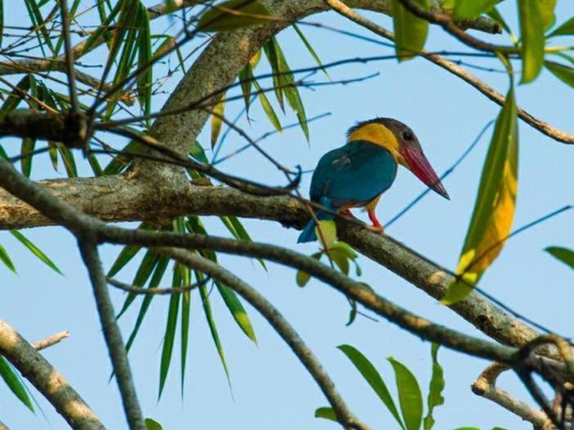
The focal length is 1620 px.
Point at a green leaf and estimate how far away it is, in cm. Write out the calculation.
Position in the image: (489, 205)
Endpoints: (465, 295), (513, 91)
Span in the image = sqrt((513 - 465)**2 + (295 - 91)**2) = 210 px
Real span ~ 20.1 cm
Depth = focal length * real span / span in the image = 1620 * 20.1 / 210 = 155.1 cm
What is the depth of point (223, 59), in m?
2.25
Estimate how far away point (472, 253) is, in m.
1.55
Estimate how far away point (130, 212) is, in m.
2.13
